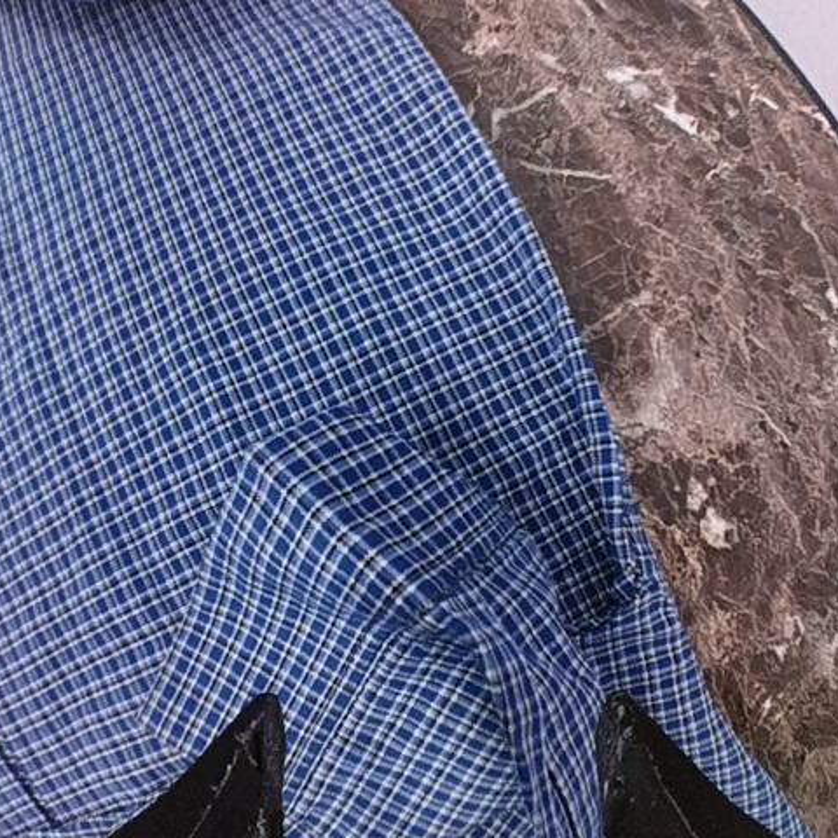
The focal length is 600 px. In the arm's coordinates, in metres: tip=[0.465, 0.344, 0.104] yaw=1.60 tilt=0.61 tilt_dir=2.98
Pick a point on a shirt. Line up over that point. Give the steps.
Shirt: at (404, 559)
Spot straight below the gripper: (419, 660)
Error right in the image ≈ -0.003 m
Error up in the image ≈ 0.026 m
Image right, in the arm's axes = (cos(yaw), sin(yaw)) = (cos(1.60), sin(1.60)) = (-0.029, 1.000)
Image up, in the arm's axes = (-sin(yaw), cos(yaw)) = (-1.000, -0.029)
Move = error right × image right + error up × image up = -0.003 × (-0.029, 1.000) + 0.026 × (-1.000, -0.029) = (-0.026, -0.004) m
Target = tip + move = (0.465, 0.344) + (-0.026, -0.004) = (0.439, 0.340) m
Distance to move = √((-0.026)² + (-0.004)²) = 0.026 m
Lined up to begin with (within 0.02 m)? 0.026 ≥ 0.02, so no
